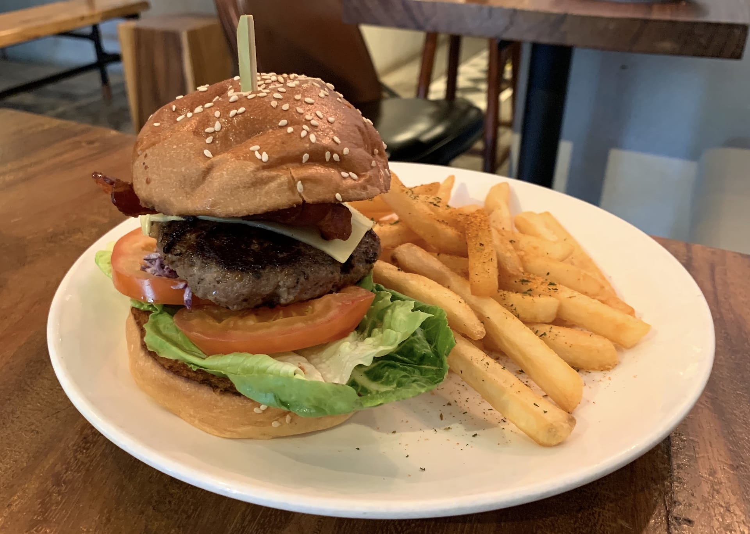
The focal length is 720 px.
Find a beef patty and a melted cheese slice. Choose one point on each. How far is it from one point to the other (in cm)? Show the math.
Beef patty: at (256, 263), depth ≈ 29.0 cm
Melted cheese slice: at (291, 232), depth ≈ 30.1 cm
Difference across the image ≈ 1.8 cm
Depth difference = 30.1 − 29.0 = 1.1 cm
Distance = √(difference across the image² + depth difference²) = √(1.8² + 1.1²) = 2.1 cm
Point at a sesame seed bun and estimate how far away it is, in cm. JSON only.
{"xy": [256, 150], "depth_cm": 27.5}
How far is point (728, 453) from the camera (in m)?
0.274
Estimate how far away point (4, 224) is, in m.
0.425
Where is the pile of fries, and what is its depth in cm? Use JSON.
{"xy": [505, 297], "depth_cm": 32.3}
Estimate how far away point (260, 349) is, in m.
0.275
